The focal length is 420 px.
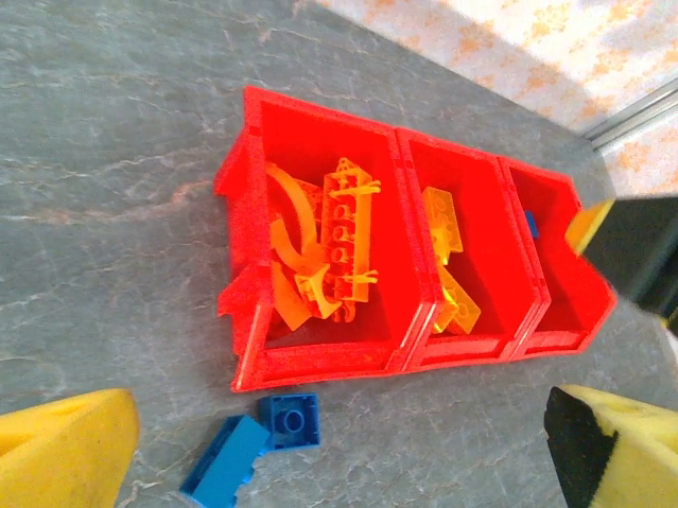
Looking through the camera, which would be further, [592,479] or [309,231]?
[309,231]

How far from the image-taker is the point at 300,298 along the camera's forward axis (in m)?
0.28

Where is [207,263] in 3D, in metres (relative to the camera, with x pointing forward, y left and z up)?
(0.287, 0.091, -0.007)

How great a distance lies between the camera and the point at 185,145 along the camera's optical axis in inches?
12.23

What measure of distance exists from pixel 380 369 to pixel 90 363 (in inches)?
7.04

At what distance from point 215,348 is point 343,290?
9.2 cm

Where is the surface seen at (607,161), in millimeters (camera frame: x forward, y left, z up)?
(745, -479, 165)

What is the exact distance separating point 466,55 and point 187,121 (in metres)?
0.43

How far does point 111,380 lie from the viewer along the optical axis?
0.23 metres

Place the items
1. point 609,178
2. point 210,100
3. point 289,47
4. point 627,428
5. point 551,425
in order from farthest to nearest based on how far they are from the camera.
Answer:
1. point 609,178
2. point 289,47
3. point 210,100
4. point 551,425
5. point 627,428

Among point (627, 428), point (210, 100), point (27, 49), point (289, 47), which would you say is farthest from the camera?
point (289, 47)

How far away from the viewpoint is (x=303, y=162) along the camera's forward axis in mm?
319

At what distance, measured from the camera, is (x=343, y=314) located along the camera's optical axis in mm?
296

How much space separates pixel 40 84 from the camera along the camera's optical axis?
0.891 feet

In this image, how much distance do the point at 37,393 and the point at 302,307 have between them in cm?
15.1

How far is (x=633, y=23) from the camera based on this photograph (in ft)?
1.81

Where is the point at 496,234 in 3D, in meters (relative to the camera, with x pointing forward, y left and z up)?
(0.369, -0.138, 0.017)

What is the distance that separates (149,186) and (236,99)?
117 millimetres

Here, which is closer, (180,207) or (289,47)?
(180,207)

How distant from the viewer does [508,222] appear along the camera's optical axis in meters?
0.36

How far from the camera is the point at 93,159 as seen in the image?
0.892ft

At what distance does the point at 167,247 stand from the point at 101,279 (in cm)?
4.5

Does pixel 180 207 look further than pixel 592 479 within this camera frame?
Yes
